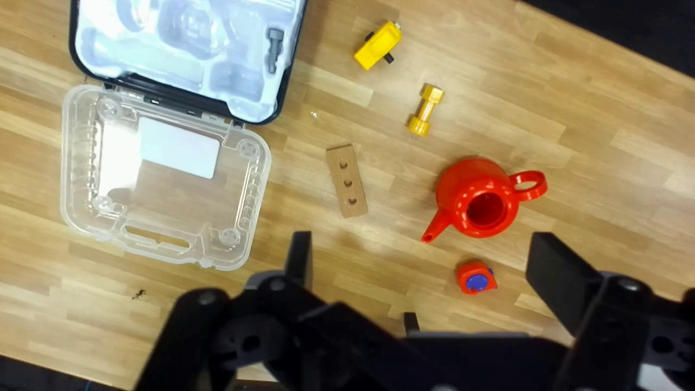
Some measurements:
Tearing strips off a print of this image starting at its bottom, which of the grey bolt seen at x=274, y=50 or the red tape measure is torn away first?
the red tape measure
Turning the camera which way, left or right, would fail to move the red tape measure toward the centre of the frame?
left
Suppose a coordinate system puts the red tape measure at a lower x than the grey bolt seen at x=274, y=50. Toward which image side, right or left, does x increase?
left
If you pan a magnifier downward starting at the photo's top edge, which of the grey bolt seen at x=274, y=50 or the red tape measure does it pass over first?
the grey bolt
